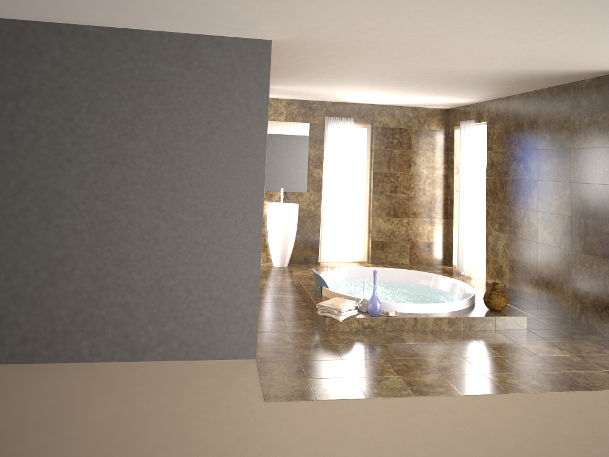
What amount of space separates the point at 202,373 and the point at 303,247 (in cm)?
431

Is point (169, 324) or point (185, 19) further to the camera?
point (169, 324)

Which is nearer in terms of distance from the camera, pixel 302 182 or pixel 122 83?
pixel 122 83

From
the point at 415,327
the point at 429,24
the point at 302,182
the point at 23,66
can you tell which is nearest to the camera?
the point at 429,24

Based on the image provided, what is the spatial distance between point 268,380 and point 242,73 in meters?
2.26

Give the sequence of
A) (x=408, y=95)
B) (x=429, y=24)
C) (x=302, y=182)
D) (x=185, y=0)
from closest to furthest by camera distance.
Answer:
(x=185, y=0) → (x=429, y=24) → (x=408, y=95) → (x=302, y=182)

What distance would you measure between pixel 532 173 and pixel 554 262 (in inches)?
40.9

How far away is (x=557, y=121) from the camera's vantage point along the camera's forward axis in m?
5.69

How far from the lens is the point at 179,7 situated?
10.5ft

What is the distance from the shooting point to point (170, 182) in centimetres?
404

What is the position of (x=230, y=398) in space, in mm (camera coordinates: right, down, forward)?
(-473, 1052, 3644)

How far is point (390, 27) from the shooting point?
3490 millimetres

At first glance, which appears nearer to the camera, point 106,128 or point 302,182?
point 106,128

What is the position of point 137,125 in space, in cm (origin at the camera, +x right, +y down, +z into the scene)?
(-129, -78, 394)

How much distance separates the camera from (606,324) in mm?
5256

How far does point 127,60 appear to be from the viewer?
3.86 metres

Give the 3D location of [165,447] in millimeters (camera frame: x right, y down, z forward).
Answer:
(-728, 1113, 3060)

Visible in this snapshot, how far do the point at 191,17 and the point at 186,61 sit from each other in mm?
531

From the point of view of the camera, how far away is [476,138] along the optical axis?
8.13m

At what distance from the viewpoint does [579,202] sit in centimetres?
546

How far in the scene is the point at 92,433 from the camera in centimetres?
316

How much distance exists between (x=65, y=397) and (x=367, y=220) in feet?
18.3

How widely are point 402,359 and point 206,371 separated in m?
1.53
